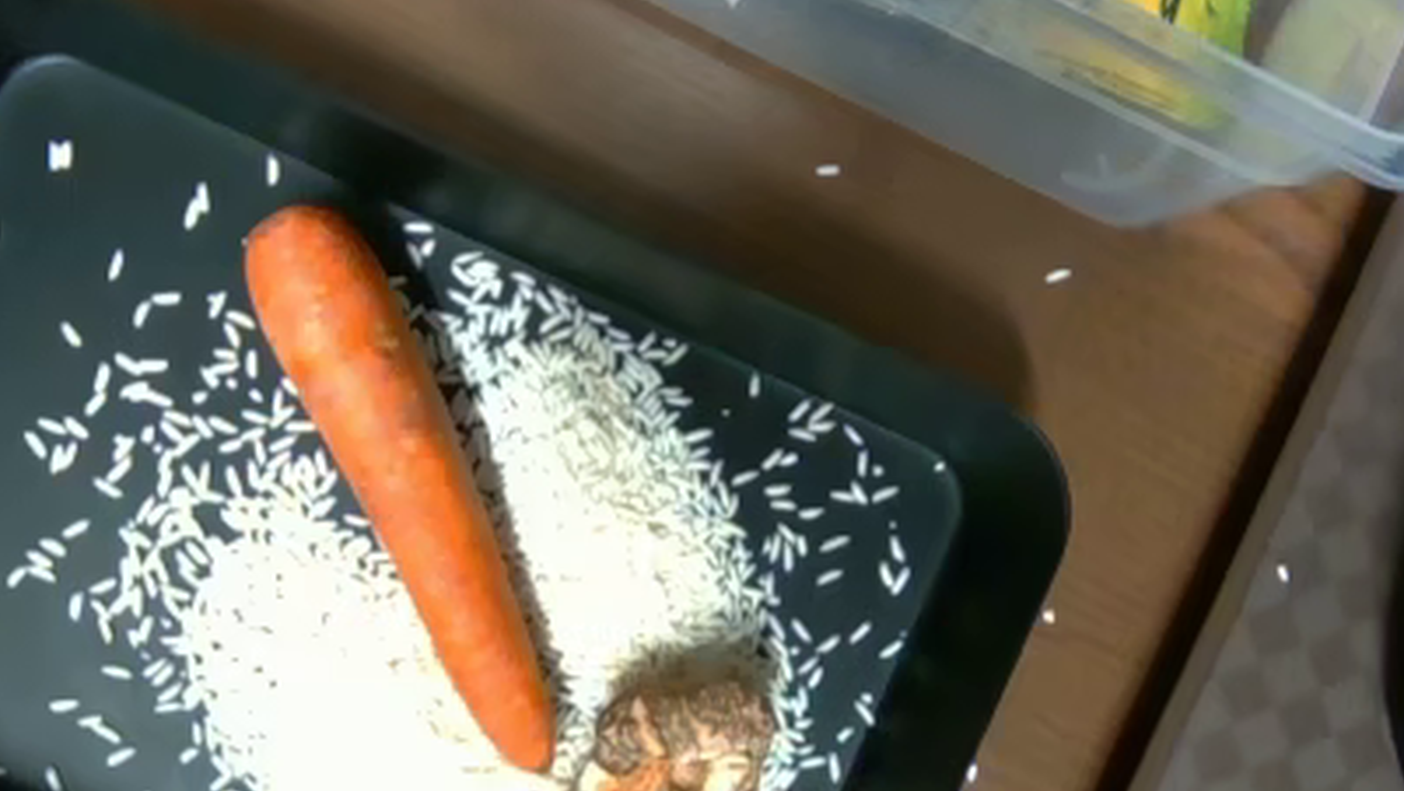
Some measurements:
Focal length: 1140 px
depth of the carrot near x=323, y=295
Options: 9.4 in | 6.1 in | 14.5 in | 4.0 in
9.4 in
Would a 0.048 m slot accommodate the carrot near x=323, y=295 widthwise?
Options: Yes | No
Yes
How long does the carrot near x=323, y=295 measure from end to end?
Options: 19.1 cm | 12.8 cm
12.8 cm
